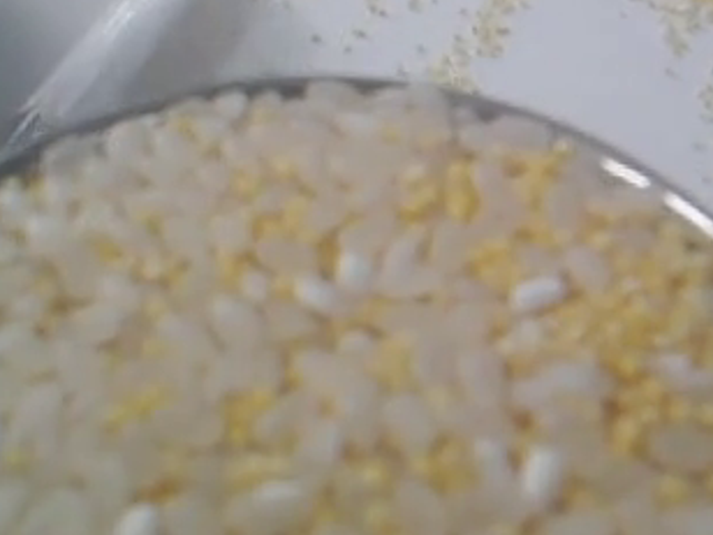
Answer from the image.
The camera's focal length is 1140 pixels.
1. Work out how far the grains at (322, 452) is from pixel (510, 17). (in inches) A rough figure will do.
7 inches
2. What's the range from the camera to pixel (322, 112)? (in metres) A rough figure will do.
0.10 metres
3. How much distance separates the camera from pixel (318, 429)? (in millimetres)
82 millimetres
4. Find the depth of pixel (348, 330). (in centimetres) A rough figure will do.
9 centimetres
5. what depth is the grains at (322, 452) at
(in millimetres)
81 millimetres
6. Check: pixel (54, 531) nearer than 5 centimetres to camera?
no
